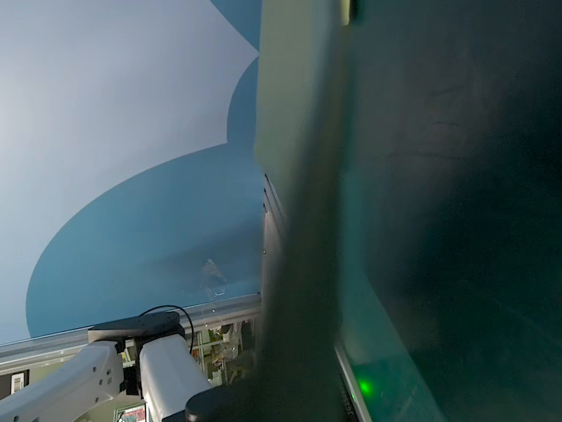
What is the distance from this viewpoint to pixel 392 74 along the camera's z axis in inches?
7.21

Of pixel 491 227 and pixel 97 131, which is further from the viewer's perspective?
pixel 97 131

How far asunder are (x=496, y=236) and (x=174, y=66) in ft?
1.323

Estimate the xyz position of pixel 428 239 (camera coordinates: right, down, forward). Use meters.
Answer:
(0.074, 0.013, 0.174)

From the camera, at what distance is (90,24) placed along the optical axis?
380mm

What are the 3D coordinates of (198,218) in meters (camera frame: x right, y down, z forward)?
(-0.134, 0.008, 0.576)

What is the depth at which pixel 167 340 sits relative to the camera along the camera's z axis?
49.3 cm

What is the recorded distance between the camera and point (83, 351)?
1.630ft

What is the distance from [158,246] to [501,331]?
0.534 m

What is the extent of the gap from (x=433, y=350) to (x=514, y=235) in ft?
0.266

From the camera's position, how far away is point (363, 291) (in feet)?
0.825

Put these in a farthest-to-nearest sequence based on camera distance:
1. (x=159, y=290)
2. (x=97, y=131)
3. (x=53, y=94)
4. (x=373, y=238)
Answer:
1. (x=159, y=290)
2. (x=97, y=131)
3. (x=53, y=94)
4. (x=373, y=238)

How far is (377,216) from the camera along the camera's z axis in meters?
0.220

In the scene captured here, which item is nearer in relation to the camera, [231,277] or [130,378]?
[130,378]

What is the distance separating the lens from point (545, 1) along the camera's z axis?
101 mm

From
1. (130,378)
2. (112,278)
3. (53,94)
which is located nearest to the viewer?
(53,94)

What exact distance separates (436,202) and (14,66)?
18.20 inches

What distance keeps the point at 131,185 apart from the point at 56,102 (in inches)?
5.46

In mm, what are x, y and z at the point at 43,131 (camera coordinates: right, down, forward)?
(-299, -94, 442)

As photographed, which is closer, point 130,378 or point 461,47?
point 461,47

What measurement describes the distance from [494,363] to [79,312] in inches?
25.46

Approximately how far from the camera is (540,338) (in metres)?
0.122

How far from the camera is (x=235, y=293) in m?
0.688
